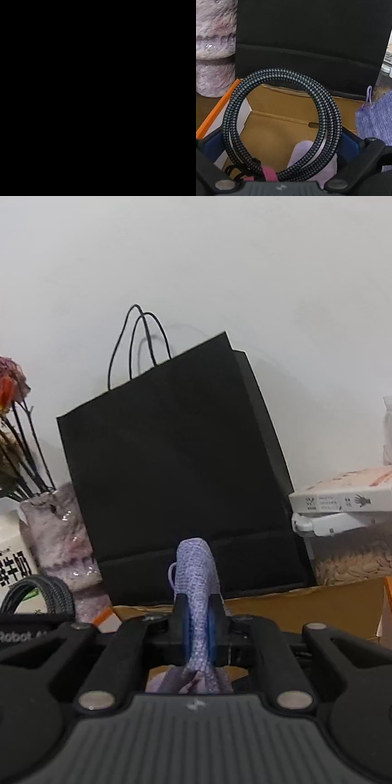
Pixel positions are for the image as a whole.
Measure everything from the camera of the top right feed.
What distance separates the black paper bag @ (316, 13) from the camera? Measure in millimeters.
The camera is 272 mm from the black paper bag @ (316, 13).
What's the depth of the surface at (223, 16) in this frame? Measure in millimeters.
290 mm from the camera.
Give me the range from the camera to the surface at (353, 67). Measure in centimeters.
31.2 cm.
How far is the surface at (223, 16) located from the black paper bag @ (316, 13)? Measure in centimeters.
I get 15.7 cm.
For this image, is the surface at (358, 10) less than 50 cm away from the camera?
Yes
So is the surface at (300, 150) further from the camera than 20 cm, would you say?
Yes
